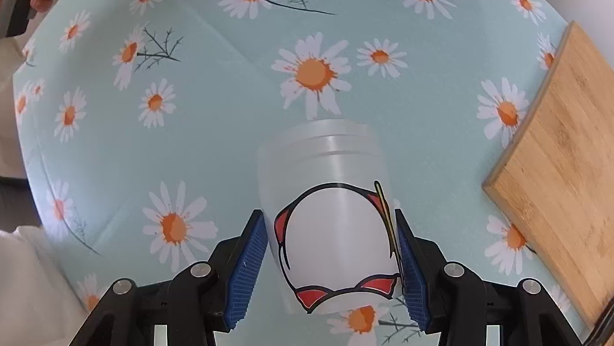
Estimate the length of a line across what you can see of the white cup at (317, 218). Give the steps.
True size ≈ 4.4 cm
Edges: (267, 227), (391, 206)
Size in pixels = √((391 − 267)² + (227 − 206)²) = 126 px
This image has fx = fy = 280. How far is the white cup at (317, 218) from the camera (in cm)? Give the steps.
Distance from the camera = focal length × true size ÷ size in pixels = 280 × 4.4 ÷ 126 = 9.8 cm
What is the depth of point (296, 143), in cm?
9.8
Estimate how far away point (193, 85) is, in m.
0.203
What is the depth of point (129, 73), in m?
0.209
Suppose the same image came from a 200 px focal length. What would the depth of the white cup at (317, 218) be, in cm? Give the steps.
Distance from the camera = focal length × true size ÷ size in pixels = 200 × 4.4 ÷ 126 = 7.0 cm
